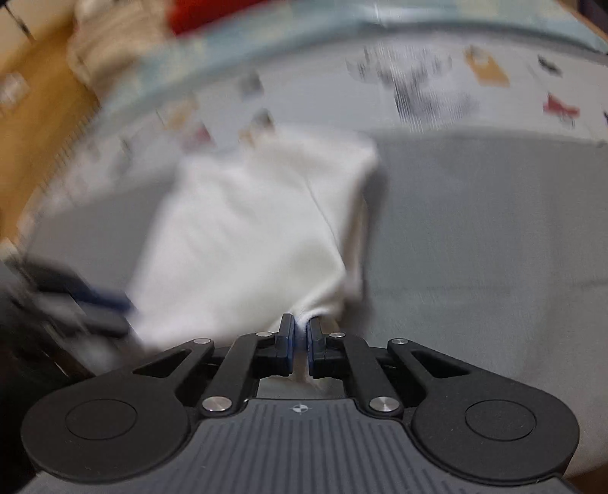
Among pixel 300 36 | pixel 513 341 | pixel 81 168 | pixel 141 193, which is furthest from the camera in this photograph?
pixel 81 168

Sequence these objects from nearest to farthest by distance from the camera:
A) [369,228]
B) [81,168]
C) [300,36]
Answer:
[369,228], [300,36], [81,168]

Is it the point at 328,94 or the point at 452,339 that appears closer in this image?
the point at 452,339

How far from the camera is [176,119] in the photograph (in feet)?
1.77

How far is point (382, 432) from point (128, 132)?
34.08 inches

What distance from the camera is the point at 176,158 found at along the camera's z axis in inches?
17.76

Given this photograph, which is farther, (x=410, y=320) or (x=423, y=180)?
(x=423, y=180)

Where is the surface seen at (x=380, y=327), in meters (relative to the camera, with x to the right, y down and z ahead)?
(0.064, 0.059, 0.220)

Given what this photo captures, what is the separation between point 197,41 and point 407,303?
37.45 inches

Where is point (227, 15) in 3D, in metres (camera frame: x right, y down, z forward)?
(-0.226, -0.721, 0.611)

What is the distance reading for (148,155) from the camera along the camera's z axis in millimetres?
506

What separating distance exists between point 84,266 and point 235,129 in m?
0.37

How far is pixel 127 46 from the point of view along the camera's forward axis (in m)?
0.68

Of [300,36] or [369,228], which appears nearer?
[369,228]

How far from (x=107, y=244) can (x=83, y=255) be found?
0.301 ft

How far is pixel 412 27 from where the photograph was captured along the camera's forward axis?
17.76 inches

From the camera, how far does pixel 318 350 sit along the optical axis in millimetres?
91

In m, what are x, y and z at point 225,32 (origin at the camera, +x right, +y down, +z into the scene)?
(-0.230, -0.670, 0.643)

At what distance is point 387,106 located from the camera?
34.3 centimetres

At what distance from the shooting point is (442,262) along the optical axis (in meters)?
0.23

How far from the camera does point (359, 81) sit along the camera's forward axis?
39.3cm

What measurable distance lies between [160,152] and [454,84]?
534 mm

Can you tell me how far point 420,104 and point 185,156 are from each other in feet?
1.25
